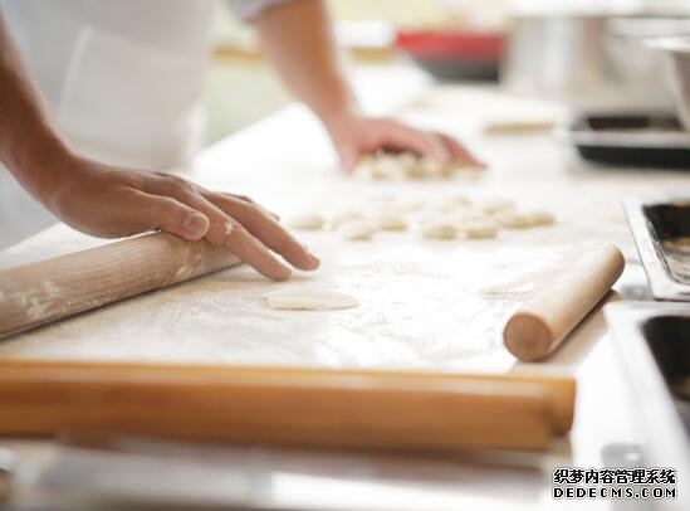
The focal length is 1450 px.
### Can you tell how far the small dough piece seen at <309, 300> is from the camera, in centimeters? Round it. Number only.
111

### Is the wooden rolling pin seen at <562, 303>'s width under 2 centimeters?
No

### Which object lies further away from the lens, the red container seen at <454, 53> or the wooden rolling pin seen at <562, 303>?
red container

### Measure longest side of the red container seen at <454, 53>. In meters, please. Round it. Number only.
0.22

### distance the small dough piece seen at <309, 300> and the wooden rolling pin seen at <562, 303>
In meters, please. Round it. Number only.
0.20

